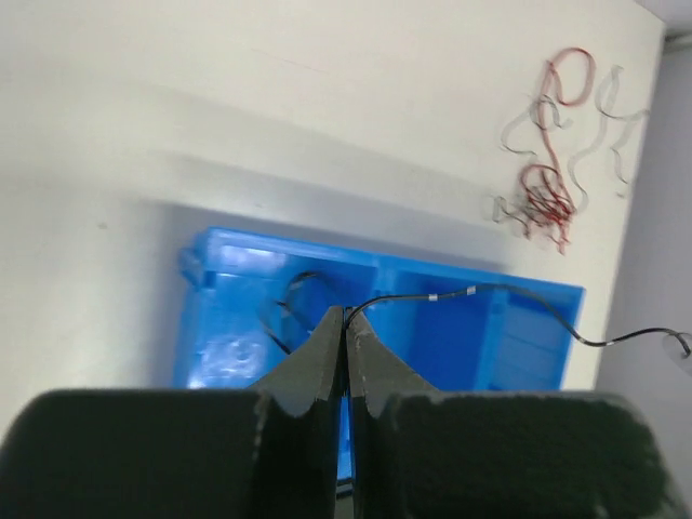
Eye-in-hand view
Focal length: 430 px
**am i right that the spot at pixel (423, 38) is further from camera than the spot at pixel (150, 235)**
yes

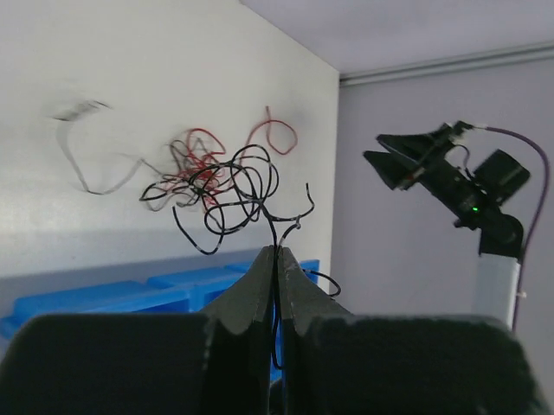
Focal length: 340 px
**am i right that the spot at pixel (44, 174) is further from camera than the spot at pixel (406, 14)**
no

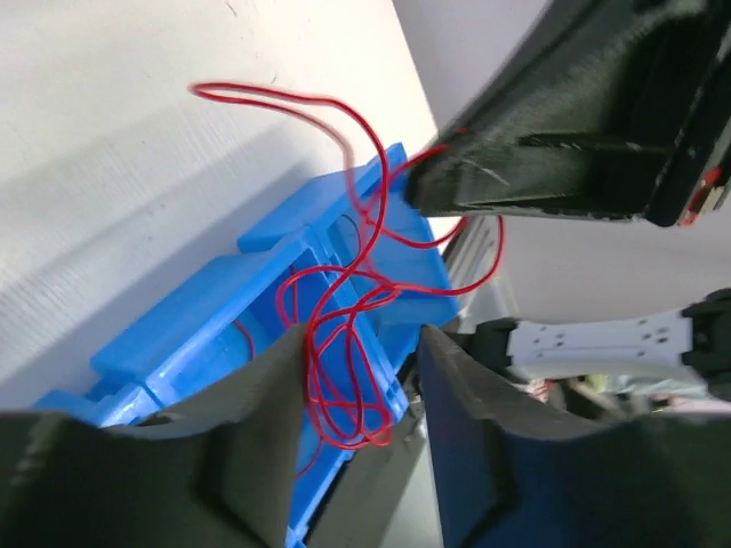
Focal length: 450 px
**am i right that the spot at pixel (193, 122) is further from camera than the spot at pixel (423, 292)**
no

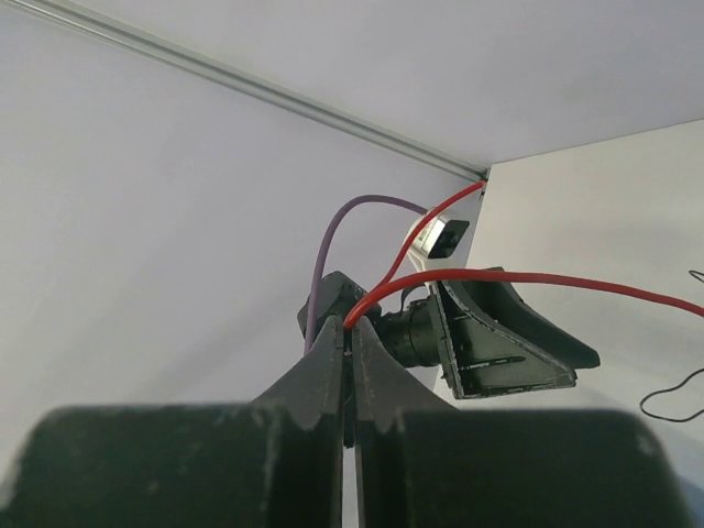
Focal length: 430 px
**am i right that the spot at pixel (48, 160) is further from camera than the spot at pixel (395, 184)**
no

